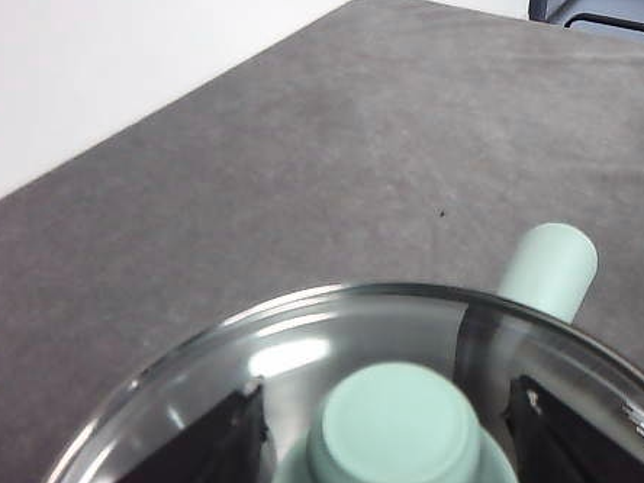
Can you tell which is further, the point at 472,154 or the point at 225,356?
the point at 472,154

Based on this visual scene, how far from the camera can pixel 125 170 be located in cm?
52.2

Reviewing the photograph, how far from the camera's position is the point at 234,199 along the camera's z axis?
486 millimetres

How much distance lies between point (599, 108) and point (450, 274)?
26.0 cm

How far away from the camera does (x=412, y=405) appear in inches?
4.55

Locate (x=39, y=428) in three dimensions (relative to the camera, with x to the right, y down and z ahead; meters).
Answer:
(-0.139, 0.093, 0.344)

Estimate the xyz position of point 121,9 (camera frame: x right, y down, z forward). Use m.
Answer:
(-0.154, -0.180, 0.531)

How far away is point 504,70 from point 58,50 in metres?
0.39

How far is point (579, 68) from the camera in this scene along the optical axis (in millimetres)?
620

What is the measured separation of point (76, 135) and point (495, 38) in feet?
1.38

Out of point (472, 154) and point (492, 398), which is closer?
point (492, 398)

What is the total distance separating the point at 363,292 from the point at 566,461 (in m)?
0.12

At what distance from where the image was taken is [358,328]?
0.20 meters

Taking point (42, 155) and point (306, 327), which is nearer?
point (306, 327)

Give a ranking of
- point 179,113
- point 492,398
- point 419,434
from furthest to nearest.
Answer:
point 179,113
point 492,398
point 419,434

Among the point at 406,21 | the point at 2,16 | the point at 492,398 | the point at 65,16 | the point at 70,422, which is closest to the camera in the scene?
the point at 492,398

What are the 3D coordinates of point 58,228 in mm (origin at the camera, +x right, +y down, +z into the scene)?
(-178, -9, 470)

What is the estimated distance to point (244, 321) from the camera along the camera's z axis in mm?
193

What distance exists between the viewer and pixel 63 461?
0.17 metres

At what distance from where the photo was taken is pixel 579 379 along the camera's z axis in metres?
0.18

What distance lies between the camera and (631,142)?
515mm

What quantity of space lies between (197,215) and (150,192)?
0.05 meters

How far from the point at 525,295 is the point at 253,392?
5.54 inches
